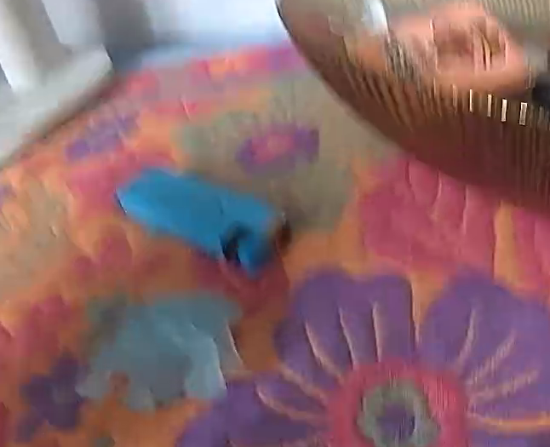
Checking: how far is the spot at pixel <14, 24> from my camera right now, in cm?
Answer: I'd estimate 33.7 centimetres.
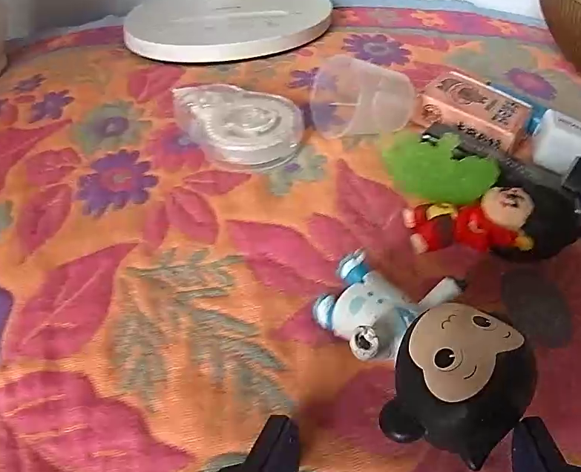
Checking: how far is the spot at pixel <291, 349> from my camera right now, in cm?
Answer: I'd estimate 14.1 centimetres.
